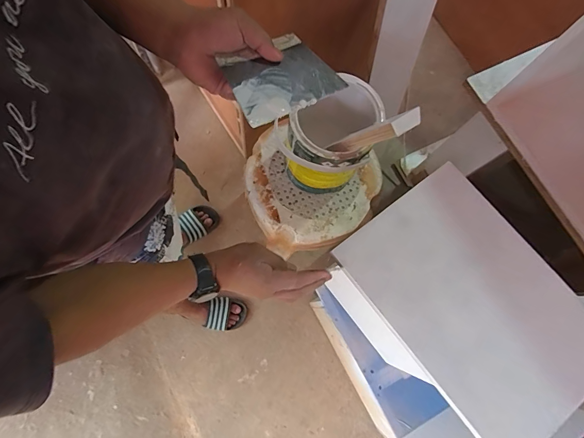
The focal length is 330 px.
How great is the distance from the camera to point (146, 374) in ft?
3.764

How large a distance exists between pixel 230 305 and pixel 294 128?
74.5cm

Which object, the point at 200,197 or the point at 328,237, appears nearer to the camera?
the point at 328,237

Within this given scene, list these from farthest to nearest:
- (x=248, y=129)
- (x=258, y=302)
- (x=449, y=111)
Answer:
(x=449, y=111) → (x=258, y=302) → (x=248, y=129)

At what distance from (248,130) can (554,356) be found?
86.6cm

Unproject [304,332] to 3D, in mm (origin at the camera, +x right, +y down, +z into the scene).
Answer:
(41, 379, 1102)

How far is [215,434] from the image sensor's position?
1.113 metres

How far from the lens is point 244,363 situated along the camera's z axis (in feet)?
3.677

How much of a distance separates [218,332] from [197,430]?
34.2cm

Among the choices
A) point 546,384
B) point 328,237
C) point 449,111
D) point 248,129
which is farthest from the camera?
point 449,111

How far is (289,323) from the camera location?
3.634 ft

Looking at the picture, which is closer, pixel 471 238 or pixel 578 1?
pixel 471 238

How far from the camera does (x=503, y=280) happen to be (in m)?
0.427

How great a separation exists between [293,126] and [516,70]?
582mm

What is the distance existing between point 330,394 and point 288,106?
100.5 centimetres

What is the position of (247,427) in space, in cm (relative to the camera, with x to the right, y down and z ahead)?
(-15.3, 70.3, 110.0)

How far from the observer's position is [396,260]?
0.433 m

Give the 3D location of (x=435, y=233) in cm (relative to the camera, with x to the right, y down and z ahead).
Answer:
(18.9, 1.9, 44.8)

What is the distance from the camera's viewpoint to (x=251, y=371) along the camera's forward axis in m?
1.115

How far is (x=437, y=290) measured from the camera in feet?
1.412

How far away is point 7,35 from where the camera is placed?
0.195 m

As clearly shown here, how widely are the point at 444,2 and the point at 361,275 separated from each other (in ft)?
4.833

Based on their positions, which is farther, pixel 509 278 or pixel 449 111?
pixel 449 111
